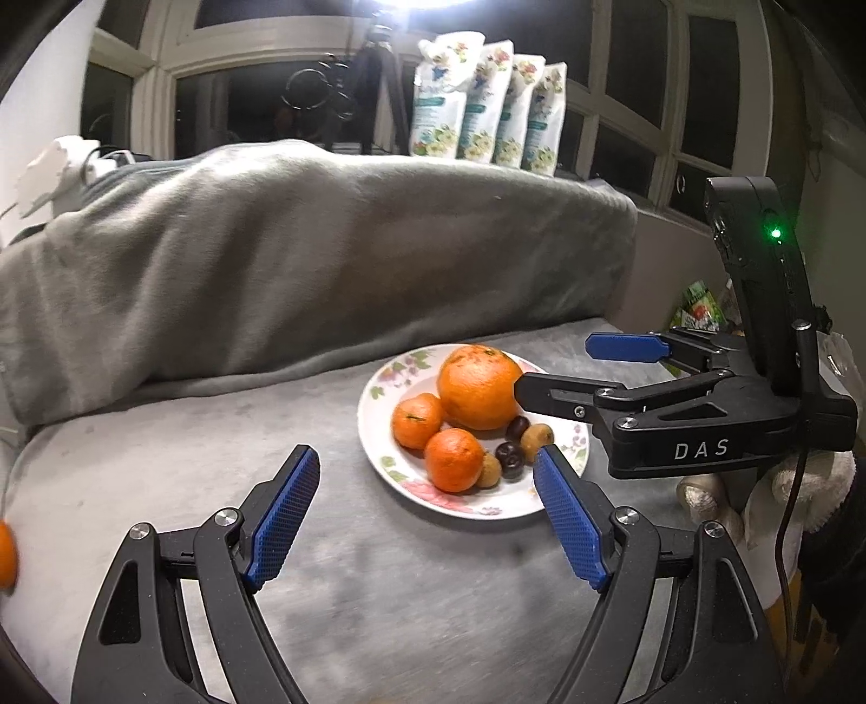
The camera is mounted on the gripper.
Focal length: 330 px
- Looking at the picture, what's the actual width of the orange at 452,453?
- 3.7 cm
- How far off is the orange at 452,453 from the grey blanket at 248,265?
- 21.9 cm
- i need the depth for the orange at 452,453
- 19.5 cm
